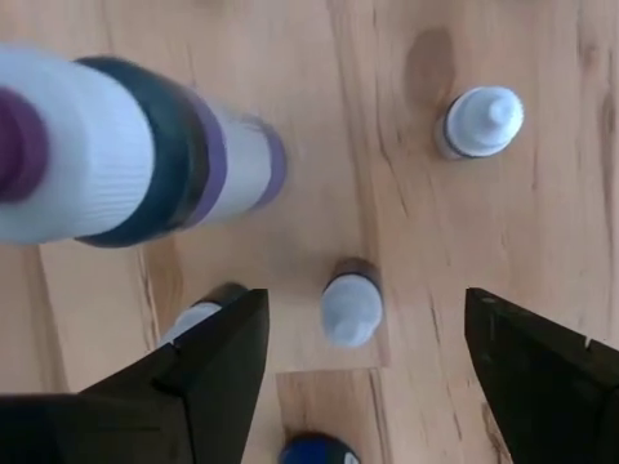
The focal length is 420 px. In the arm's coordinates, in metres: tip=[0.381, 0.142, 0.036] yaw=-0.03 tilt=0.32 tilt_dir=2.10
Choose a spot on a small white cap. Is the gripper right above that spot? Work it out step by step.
Small white cap: at (351, 307)
Where the gripper would land: (375, 293)
Offset right in the image ≈ -0.006 m
Offset up in the image ≈ -0.003 m
Image right, in the arm's axes = (cos(yaw), sin(yaw)) = (cos(-0.03), sin(-0.03)) = (1.000, -0.030)
Image up, in the arm's axes = (-sin(yaw), cos(yaw)) = (0.030, 1.000)
Move = offset right × image right + offset up × image up = -0.006 × (1.000, -0.030) + (-0.003) × (0.030, 1.000) = (-0.006, -0.003) m
New position = tip + move = (0.381, 0.142) + (-0.006, -0.003) = (0.375, 0.139) m
Distance to move = √((-0.006)² + (-0.003)²) = 0.007 m
Lined up (within 0.02 m)? 0.007 < 0.02, so yes
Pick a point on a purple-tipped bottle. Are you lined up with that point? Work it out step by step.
Purple-tipped bottle: at (93, 146)
Where the gripper would land: (375, 293)
Offset right in the image ≈ -0.033 m
Offset up in the image ≈ 0.035 m
Image right, in the arm's axes = (cos(yaw), sin(yaw)) = (cos(-0.03), sin(-0.03)) = (1.000, -0.030)
Image up, in the arm's axes = (-sin(yaw), cos(yaw)) = (0.030, 1.000)
Move = offset right × image right + offset up × image up = -0.033 × (1.000, -0.030) + 0.035 × (0.030, 1.000) = (-0.032, 0.036) m
New position = tip + move = (0.381, 0.142) + (-0.032, 0.036) = (0.349, 0.178) m
Distance to move = √((-0.032)² + 0.036²) = 0.048 m
Lined up (within 0.02 m)? 0.048 ≥ 0.02, so no
